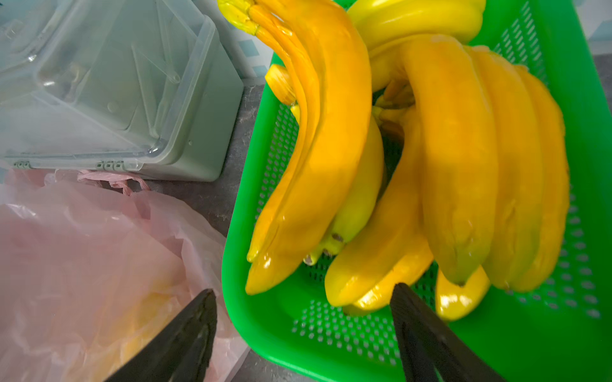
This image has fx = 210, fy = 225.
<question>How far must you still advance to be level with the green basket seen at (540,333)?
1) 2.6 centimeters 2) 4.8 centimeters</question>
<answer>1</answer>
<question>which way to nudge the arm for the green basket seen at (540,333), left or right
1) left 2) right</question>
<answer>2</answer>
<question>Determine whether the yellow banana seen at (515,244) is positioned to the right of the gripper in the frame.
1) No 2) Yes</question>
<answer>2</answer>
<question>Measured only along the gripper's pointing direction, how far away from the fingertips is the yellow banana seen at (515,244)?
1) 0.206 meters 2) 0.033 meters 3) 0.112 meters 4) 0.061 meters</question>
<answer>2</answer>
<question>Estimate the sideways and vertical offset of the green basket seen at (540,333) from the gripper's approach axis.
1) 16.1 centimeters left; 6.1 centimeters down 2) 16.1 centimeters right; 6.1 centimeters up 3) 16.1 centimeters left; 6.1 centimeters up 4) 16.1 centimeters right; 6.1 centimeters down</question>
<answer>4</answer>
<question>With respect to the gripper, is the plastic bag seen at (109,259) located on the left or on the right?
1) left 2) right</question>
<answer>1</answer>
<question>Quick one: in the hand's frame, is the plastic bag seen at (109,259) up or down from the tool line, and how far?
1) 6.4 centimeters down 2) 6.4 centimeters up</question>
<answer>1</answer>
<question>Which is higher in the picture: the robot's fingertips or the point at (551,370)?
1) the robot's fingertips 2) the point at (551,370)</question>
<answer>1</answer>
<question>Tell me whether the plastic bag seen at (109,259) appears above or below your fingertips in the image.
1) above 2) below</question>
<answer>1</answer>
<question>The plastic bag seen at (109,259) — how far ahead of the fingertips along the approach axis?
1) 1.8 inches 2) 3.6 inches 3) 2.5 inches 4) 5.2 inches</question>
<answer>2</answer>
